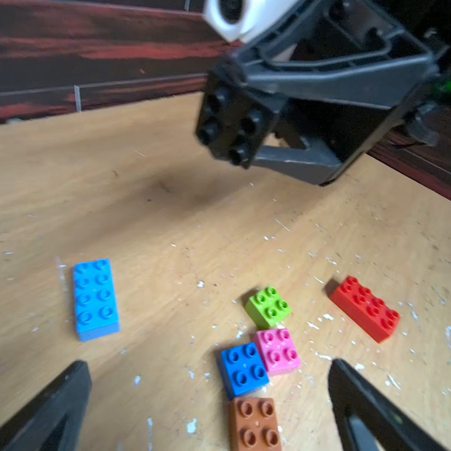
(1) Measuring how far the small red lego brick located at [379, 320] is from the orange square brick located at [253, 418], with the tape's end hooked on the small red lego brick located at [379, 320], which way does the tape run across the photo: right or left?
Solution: Left.
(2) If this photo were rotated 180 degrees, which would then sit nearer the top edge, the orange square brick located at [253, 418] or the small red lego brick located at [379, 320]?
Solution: The orange square brick.
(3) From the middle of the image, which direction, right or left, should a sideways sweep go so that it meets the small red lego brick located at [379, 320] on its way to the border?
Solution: Right.
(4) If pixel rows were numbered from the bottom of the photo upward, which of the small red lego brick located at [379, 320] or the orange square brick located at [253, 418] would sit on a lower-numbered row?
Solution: The orange square brick.
